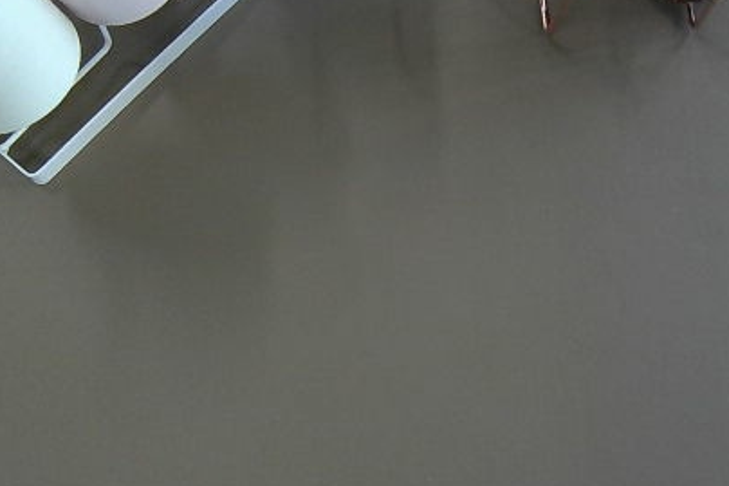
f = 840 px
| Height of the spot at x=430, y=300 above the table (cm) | 0.0 |
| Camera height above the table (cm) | 43.6 |
